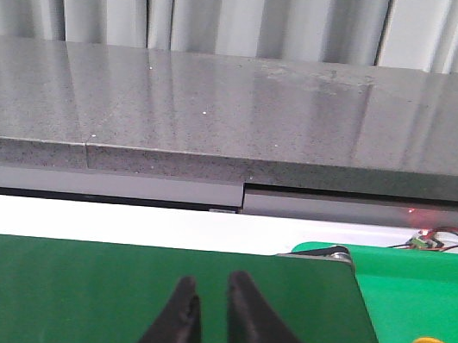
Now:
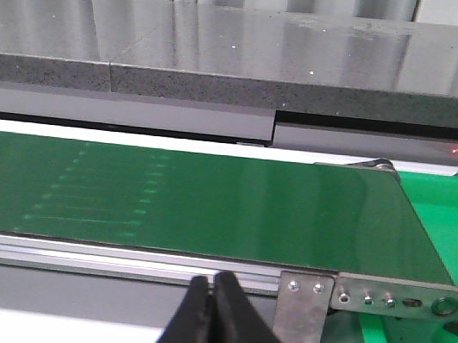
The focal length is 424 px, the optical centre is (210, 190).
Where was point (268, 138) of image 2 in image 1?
[239, 204]
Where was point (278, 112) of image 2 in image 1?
[246, 184]
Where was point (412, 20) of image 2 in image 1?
[375, 63]
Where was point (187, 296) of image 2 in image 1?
on the gripper
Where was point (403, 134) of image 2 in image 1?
[362, 199]
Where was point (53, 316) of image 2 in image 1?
out of view
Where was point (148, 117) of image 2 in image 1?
[124, 188]
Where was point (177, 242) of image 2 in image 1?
out of view
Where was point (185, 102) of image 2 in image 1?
[158, 175]
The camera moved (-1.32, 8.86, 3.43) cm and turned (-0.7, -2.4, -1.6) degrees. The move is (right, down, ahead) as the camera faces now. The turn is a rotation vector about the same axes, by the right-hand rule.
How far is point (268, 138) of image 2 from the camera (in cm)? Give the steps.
Match in image 1: (239, 204)
Lens distortion: small
Corrected for the turn = (239, 204) rotated by (0.7, 2.4, 1.6) degrees = (257, 200)
Disparity in y = 200 - 138 = 62 px
Pixels from centre = 200 - 190 = 10 px
Depth = (focal length * move down - pixels from centre * move ahead) / disparity = (424 * 8.86 - 10 * 3.43) / 62 = (3756.64 - 34.3) / 62 = 3722.34 / 62 = 60.0 cm
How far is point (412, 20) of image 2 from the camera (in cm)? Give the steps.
Match in image 1: (375, 63)
Lens distortion: small
Corrected for the turn = (375, 63) rotated by (0.7, 2.4, 1.6) degrees = (400, 60)
Disparity in y = 60 - 20 = 40 px
Pixels from centre = 60 - 190 = -130 px
Depth = (focal length * move down - pixels from centre * move ahead) / disparity = (424 * 8.86 - (-130) * 3.43) / 40 = (3756.64 - (-445.9)) / 40 = 4202.54 / 40 = 105.1 cm
